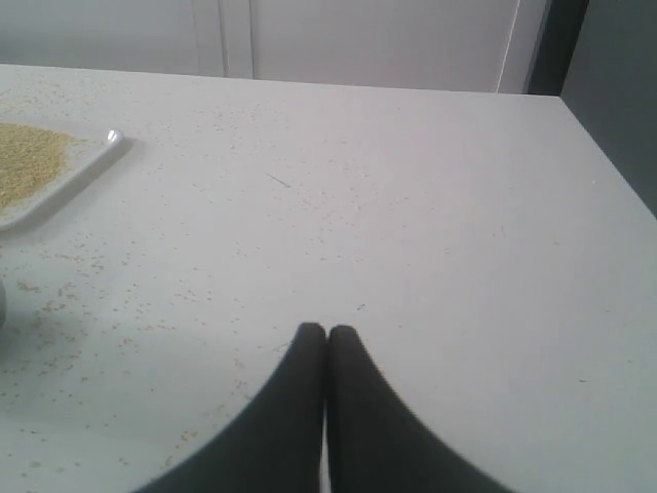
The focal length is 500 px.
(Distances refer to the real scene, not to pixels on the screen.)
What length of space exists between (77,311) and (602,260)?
40.4 centimetres

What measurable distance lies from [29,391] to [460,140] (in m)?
0.48

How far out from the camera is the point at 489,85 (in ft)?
3.61

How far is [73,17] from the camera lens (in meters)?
1.19

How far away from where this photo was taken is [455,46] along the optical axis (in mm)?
1085

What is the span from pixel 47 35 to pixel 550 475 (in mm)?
1359

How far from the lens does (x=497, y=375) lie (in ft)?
1.05

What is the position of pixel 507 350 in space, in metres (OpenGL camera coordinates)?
(0.119, -0.082, -0.337)

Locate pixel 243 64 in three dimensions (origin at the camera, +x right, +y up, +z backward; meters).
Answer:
(-0.205, 0.399, -1.250)

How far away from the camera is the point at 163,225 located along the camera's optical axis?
17.33 inches

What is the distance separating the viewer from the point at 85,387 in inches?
12.06

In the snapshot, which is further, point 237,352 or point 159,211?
point 159,211

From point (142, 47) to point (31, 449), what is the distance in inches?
45.08

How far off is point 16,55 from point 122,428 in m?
1.27

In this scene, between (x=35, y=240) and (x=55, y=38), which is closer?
(x=35, y=240)

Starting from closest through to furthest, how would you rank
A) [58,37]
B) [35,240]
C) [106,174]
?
[35,240] → [106,174] → [58,37]

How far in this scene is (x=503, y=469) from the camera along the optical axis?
0.27 meters

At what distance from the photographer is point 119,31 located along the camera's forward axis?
1.21 m

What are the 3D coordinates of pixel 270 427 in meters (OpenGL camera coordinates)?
(-0.009, -0.031, -0.079)

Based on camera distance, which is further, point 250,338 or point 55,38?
point 55,38

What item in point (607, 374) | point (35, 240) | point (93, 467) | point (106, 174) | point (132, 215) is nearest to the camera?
point (93, 467)

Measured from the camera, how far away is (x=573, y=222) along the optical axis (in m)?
0.46

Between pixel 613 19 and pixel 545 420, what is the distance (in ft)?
2.47
